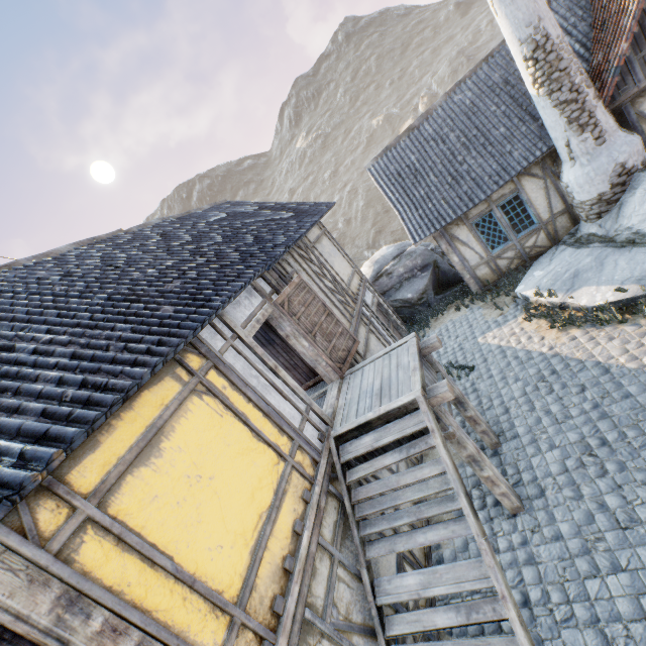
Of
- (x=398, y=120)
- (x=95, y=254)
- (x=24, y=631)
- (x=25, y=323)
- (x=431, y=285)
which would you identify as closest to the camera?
(x=24, y=631)

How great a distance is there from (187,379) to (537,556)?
5806mm

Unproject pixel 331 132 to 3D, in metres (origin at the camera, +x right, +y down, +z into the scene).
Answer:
(2.06, -45.76, 77.69)

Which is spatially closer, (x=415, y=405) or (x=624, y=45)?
(x=415, y=405)

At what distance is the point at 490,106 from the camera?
33.1 ft

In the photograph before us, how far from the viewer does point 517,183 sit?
390 inches

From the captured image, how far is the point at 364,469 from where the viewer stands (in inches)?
195

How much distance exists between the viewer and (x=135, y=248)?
692 cm

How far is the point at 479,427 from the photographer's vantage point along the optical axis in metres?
6.58

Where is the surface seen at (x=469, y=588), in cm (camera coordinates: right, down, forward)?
(166, 300, 365)

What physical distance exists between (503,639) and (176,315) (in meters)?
5.08

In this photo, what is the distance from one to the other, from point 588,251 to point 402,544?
901cm

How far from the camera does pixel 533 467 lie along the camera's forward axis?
595cm

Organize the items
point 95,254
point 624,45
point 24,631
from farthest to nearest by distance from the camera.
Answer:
point 624,45 > point 95,254 > point 24,631

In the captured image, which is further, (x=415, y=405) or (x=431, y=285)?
(x=431, y=285)

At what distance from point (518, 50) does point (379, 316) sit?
773cm

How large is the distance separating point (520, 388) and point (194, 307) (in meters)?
7.25

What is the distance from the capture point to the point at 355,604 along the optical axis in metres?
4.19

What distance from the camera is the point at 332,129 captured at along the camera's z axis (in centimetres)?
7788

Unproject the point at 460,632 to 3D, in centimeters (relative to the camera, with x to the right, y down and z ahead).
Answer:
(207, 465, 486)

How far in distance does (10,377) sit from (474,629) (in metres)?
6.79

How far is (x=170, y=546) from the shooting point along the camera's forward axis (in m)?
3.01

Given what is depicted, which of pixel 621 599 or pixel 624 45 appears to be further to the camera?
pixel 624 45
